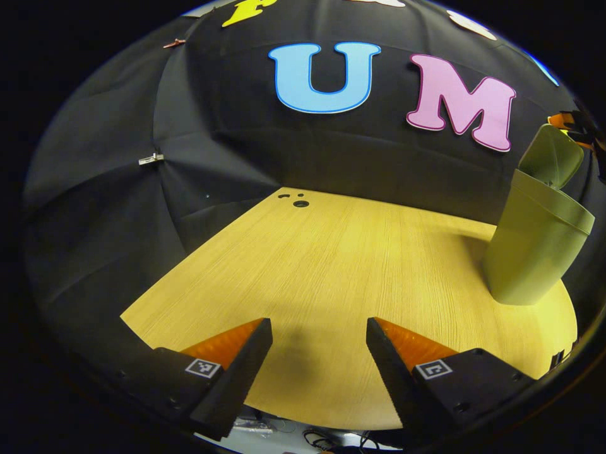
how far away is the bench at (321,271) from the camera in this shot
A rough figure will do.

Around 38 cm

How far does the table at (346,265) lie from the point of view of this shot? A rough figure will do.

Around 40 cm

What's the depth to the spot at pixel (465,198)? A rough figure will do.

Around 51 cm

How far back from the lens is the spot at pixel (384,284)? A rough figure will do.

Around 34 cm

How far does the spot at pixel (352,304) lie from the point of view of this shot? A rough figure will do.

Around 31 cm

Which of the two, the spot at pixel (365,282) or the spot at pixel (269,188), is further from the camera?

The spot at pixel (269,188)

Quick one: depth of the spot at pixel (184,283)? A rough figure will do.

Around 34 cm

